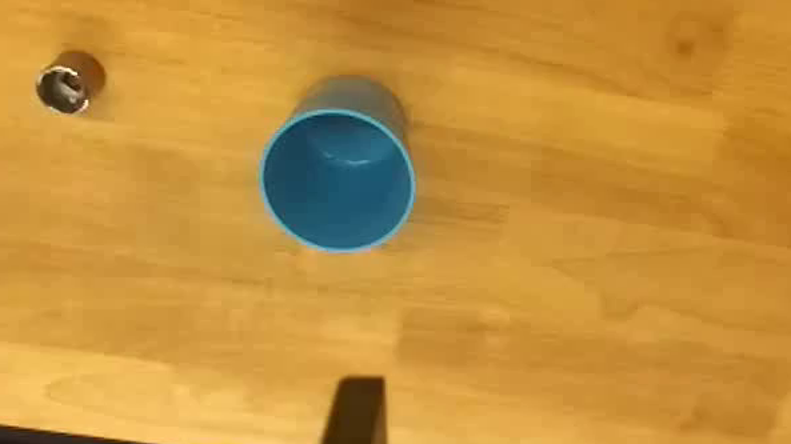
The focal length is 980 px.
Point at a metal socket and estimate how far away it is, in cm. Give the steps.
Location: (71, 80)
Endpoints: (47, 106), (94, 59)
Size in pixels = √((94 - 47)² + (106 - 59)²) = 66 px
Real size ≈ 3.5 cm
Depth = focal length × real size / size in pixels = 980 × 3.5 / 66 = 52.0 cm
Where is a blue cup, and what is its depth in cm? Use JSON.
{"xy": [338, 180], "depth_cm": 53.5}
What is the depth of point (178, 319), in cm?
62.6
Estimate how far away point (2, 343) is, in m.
0.63
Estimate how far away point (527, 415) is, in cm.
66.5
